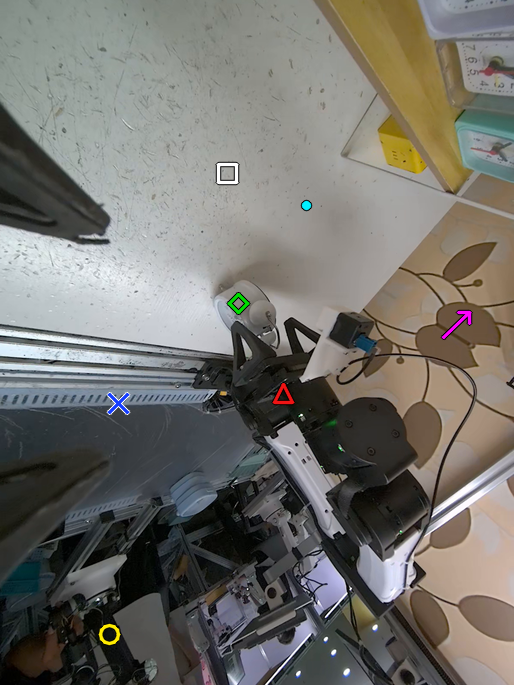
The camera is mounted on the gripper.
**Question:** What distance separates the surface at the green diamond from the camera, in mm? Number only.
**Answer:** 392

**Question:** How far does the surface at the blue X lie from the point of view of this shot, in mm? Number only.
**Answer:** 474

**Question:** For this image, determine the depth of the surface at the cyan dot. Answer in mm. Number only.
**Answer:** 420

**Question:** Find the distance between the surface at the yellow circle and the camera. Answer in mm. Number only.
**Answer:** 715

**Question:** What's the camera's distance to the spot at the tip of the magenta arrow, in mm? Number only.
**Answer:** 639

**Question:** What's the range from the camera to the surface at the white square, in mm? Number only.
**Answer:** 333

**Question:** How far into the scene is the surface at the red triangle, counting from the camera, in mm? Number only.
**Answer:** 361

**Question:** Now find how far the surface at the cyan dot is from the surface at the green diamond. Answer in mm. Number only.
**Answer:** 174

